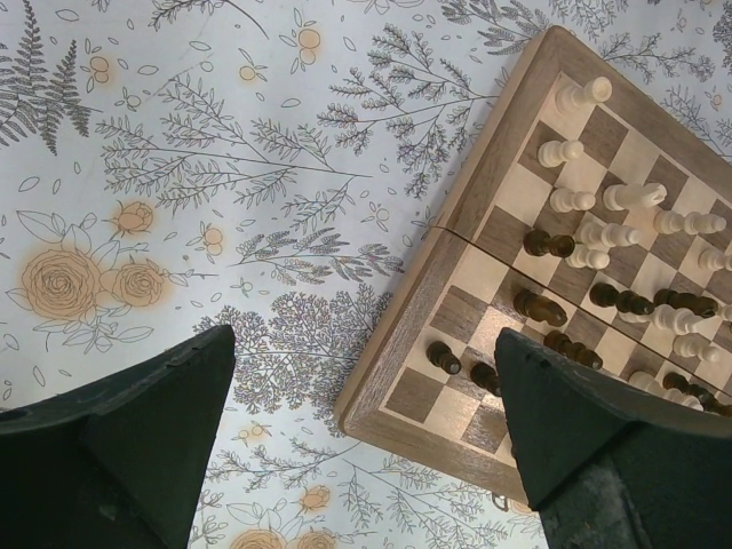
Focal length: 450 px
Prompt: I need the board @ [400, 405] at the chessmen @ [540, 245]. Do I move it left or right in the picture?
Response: Right

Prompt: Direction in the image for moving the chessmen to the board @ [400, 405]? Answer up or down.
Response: Down

